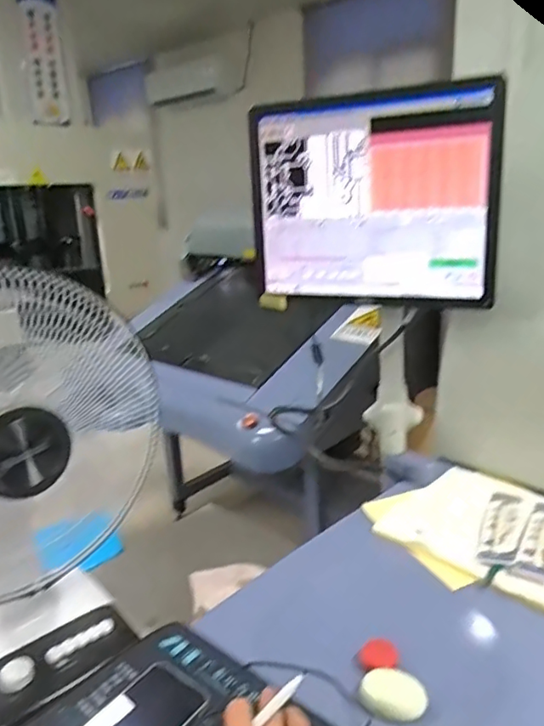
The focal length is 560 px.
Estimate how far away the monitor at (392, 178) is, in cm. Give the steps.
Opposite edges: (251, 191), (500, 191)
Real span ≈ 37.1 cm
Span in pixels = 500 - 251 = 249 px
Depth = focal length * real span / span in pixels = 560 * 37.1 / 249 = 83.4 cm
